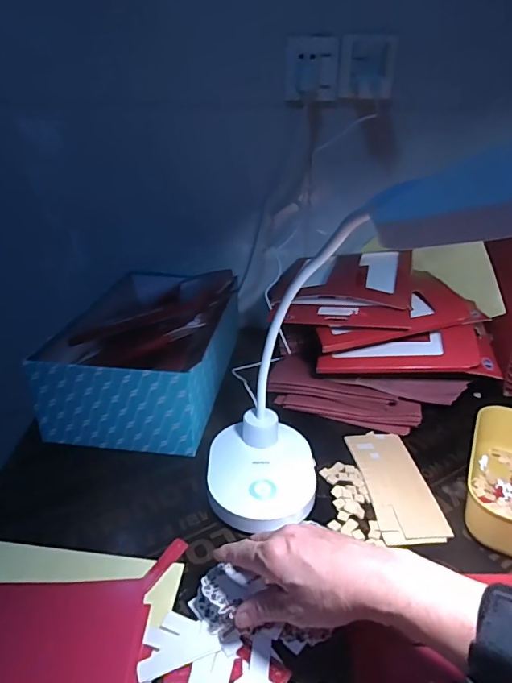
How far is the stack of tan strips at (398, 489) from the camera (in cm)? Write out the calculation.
Edge pixels: (377, 434), (420, 544)
True size ≈ 13.7 cm
Size in pixels = √((420 - 377)² + (544 - 434)²) = 118 px
Focal length ≈ 460 px
Depth = focal length · true size / size in pixels = 460 · 13.7 / 118 = 53.4 cm
